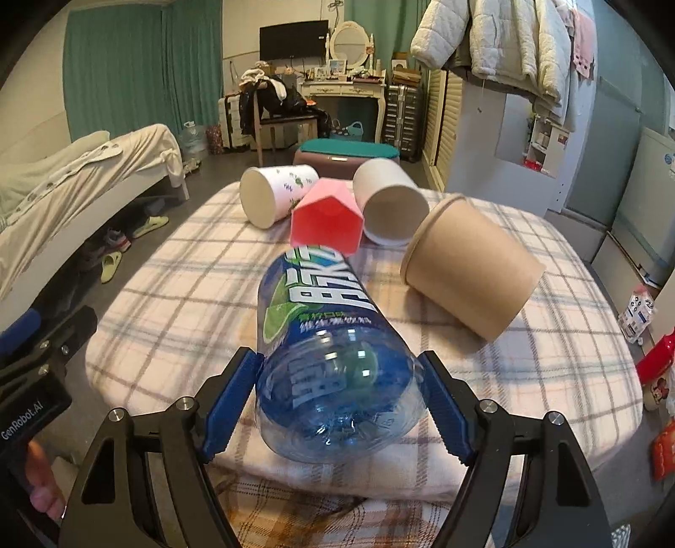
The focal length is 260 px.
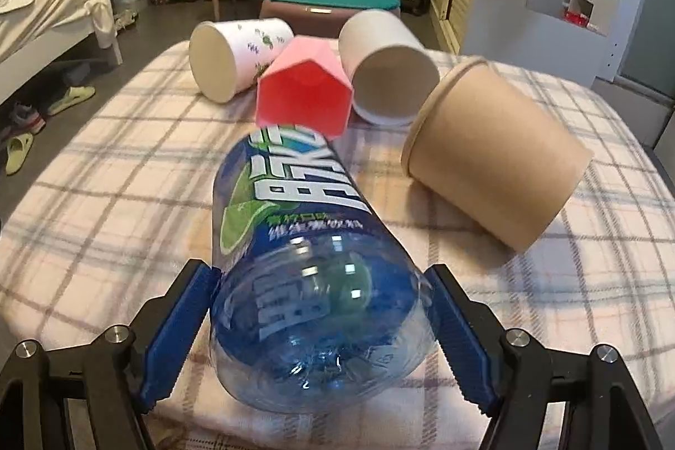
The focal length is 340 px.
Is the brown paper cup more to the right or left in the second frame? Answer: Right.
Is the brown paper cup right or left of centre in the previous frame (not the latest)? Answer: Right.
